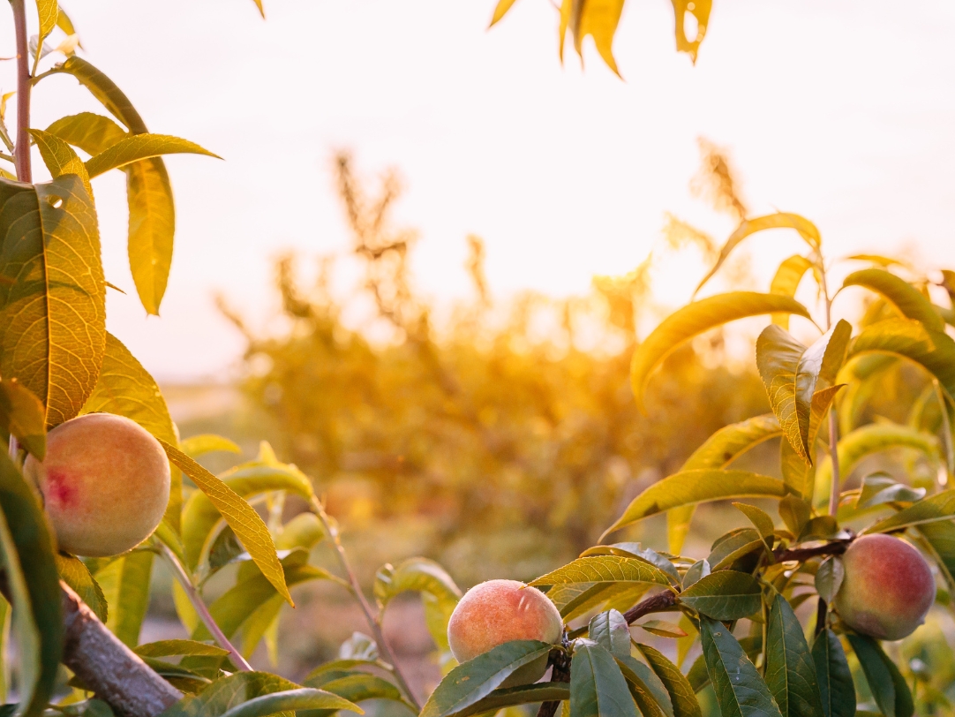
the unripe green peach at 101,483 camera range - 46 centimeters
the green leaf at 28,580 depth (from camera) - 37 centimeters
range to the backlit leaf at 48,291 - 43 centimeters
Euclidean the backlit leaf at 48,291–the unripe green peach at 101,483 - 8 centimeters
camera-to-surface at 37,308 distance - 43 centimeters
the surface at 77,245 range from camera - 44 centimeters
